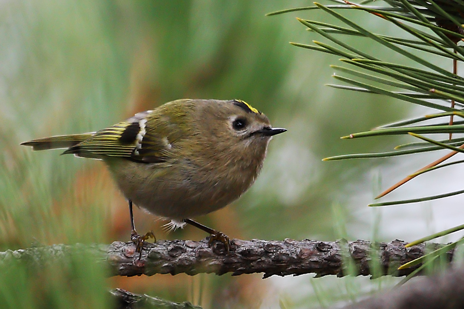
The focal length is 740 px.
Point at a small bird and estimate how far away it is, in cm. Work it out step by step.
Position in the image: (178, 156)
Edge pixels: (22, 143), (266, 151)
Span in pixels = √((266 − 22)² + (151 − 143)²) = 244 px
Real span ≈ 8.0 cm
Distance from the camera = focal length × real span ÷ span in pixels = 740 × 8.0 ÷ 244 = 24.3 cm
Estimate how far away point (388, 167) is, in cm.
24.4
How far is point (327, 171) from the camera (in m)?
0.229
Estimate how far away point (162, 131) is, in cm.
26.3
